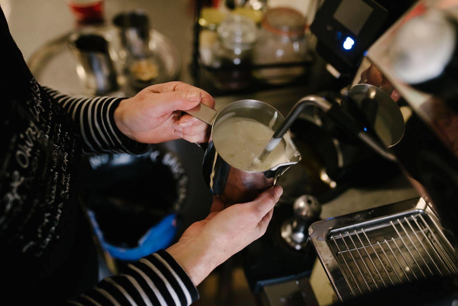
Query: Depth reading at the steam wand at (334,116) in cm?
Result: 35.4
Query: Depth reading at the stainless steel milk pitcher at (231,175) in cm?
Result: 34.4
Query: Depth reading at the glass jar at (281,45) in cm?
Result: 64.0
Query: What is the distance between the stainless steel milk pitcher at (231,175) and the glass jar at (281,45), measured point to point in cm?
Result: 38.3
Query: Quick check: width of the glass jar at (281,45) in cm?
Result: 9.5
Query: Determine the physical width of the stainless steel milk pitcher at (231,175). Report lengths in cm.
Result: 10.1
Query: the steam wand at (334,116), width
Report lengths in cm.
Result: 1.3
